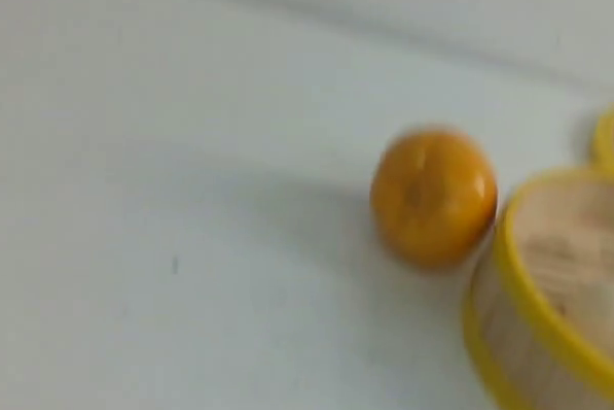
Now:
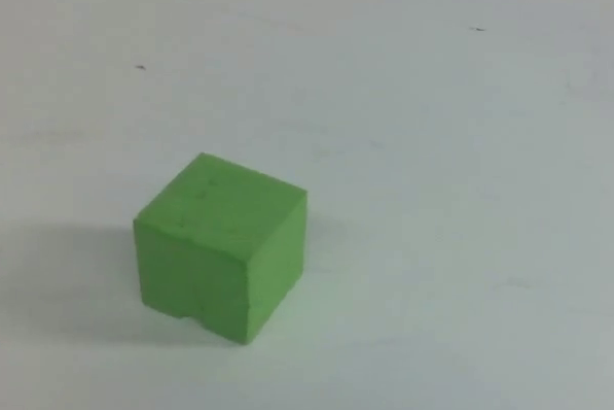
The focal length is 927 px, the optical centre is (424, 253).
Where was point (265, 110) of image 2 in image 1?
out of view
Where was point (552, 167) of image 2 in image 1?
out of view
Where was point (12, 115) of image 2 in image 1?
out of view
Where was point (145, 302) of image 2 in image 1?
out of view
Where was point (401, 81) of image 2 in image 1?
[44, 383]
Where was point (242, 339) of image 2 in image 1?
out of view
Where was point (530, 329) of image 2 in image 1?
out of view
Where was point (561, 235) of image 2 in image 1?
out of view
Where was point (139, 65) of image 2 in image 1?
out of view
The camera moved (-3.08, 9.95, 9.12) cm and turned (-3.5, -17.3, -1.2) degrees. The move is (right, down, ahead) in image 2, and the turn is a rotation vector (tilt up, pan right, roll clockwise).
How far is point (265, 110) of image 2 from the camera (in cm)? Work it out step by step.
Same point in image 1: out of view, so can't triangulate
Depth ≈ 34.9 cm
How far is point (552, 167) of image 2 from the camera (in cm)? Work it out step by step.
Same point in image 1: out of view, so can't triangulate
Depth ≈ 34.7 cm
